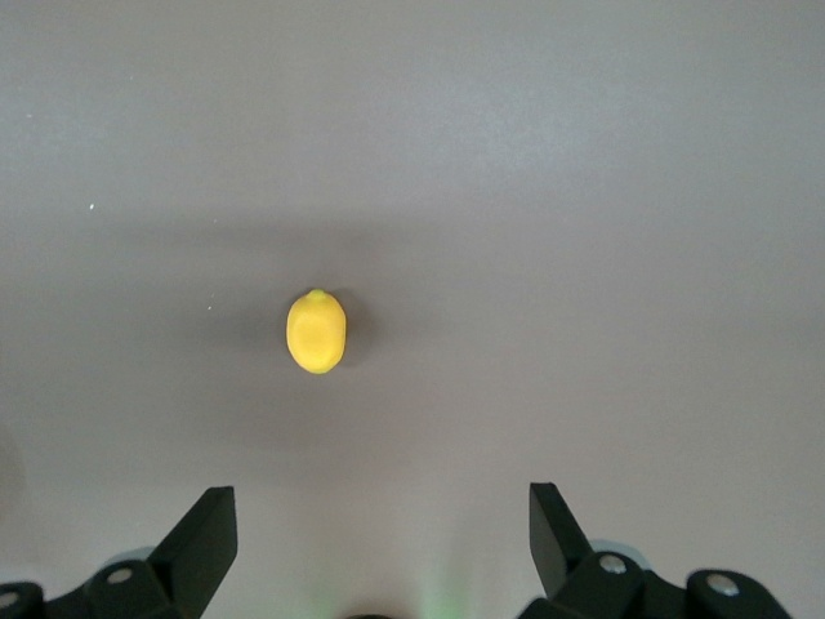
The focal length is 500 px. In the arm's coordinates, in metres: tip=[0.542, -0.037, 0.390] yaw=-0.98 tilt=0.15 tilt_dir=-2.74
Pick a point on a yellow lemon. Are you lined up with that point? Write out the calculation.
Yellow lemon: pixel (316, 321)
Going straight down, the gripper lands at: (411, 273)
Offset right in the image ≈ -0.095 m
Offset up in the image ≈ -0.037 m
Image right, in the arm's axes = (cos(yaw), sin(yaw)) = (cos(-0.98), sin(-0.98)) = (0.557, -0.830)
Image up, in the arm's axes = (-sin(yaw), cos(yaw)) = (0.830, 0.557)
Move = offset right × image right + offset up × image up = -0.095 × (0.557, -0.830) + (-0.037) × (0.830, 0.557) = (-0.084, 0.058) m
Goal = tip + move = (0.542, -0.037) + (-0.084, 0.058) = (0.458, 0.021) m
Distance to move = √((-0.084)² + 0.058²) = 0.102 m
Lined up (within 0.02 m)? 0.102 ≥ 0.02, so no
